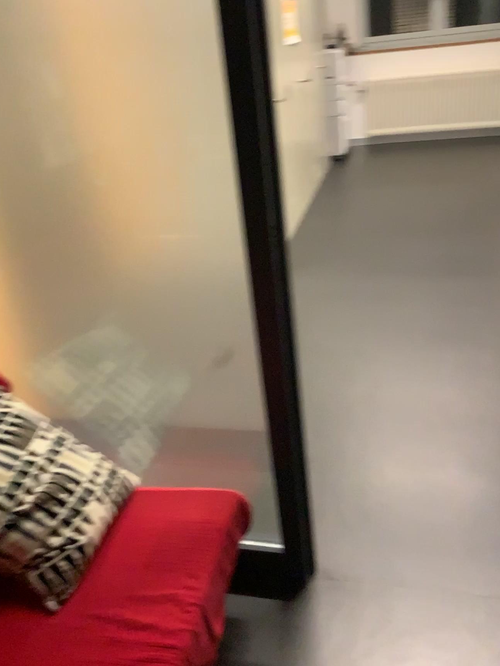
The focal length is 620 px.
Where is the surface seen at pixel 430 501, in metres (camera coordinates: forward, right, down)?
(2.01, 0.59, 0.55)

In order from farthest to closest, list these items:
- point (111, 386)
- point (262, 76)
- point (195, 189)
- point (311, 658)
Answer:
point (111, 386) > point (311, 658) > point (195, 189) > point (262, 76)

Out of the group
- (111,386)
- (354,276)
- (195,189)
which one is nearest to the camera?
(195,189)

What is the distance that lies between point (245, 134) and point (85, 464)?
2.85 feet

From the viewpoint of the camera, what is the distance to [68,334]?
5.56 feet

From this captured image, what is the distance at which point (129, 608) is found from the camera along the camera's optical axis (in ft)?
4.33

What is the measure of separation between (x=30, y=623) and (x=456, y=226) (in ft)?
12.5

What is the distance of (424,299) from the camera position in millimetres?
3357

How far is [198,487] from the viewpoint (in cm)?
169

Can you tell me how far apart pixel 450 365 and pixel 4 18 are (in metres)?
2.15

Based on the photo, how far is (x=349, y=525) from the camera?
1.97 m

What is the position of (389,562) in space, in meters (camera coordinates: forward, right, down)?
(1.81, 0.41, 0.67)

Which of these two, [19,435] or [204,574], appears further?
[19,435]

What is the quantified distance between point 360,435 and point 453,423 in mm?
357

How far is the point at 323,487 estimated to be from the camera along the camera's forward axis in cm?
210

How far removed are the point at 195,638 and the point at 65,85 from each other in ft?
3.88

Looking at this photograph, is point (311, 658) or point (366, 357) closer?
point (311, 658)

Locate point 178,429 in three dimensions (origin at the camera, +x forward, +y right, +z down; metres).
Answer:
(1.86, -0.21, 0.29)

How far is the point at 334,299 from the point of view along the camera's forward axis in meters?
3.48

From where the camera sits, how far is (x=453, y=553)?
1.81 meters

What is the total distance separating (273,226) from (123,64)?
45 cm

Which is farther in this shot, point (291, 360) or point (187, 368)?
point (187, 368)

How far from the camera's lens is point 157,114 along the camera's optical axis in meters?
1.30
